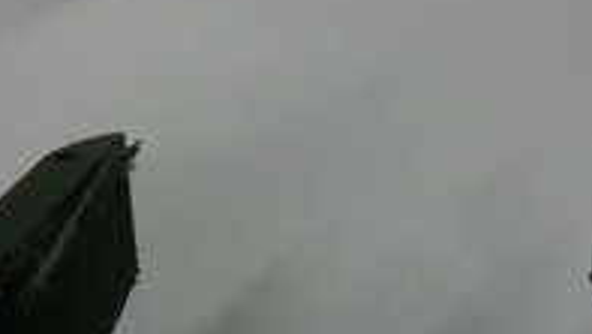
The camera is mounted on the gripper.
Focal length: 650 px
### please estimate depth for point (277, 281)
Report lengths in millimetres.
It's 131 millimetres away.

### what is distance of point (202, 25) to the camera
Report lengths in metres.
The depth is 0.173 metres.

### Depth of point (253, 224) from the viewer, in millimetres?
Roughly 138 millimetres from the viewpoint.

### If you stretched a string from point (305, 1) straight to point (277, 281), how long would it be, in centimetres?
My estimate is 8.3 centimetres.

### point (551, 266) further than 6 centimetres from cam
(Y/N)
Y

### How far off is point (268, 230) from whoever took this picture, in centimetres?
Roughly 13.7 centimetres.

